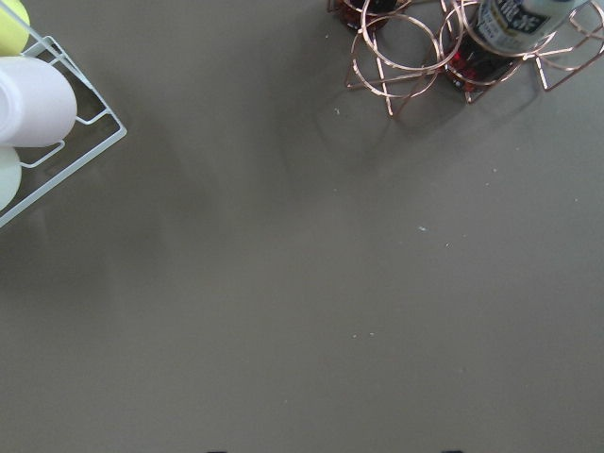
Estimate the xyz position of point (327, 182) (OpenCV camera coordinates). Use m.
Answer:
(0.026, -0.049, 0.465)

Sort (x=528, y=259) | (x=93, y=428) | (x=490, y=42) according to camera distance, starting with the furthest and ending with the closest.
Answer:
(x=528, y=259) > (x=93, y=428) > (x=490, y=42)

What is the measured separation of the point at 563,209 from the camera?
0.47 meters

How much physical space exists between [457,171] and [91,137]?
388mm

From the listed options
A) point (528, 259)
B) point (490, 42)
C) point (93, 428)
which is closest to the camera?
point (490, 42)

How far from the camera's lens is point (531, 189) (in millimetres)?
474

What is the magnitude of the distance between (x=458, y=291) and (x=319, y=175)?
0.621 feet

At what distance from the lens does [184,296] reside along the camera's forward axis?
44.6cm

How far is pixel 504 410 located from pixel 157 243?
394mm

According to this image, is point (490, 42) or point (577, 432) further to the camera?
point (577, 432)

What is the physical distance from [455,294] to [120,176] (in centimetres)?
36.9

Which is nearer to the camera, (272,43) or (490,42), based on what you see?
(490,42)

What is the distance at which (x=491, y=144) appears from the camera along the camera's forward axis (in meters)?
0.48

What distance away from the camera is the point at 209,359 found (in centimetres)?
44.1

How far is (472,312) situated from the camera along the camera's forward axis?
0.46 meters

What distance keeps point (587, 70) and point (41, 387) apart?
2.201ft

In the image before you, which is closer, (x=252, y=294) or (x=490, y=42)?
(x=490, y=42)

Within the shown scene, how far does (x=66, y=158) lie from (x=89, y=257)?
0.11m

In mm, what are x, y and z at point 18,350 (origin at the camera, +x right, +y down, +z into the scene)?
(-282, 121, 433)

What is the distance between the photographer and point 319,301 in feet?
1.48

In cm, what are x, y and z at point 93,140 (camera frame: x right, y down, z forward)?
(-21.7, -9.3, 45.6)

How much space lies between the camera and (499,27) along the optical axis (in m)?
0.37

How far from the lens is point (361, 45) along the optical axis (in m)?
0.48
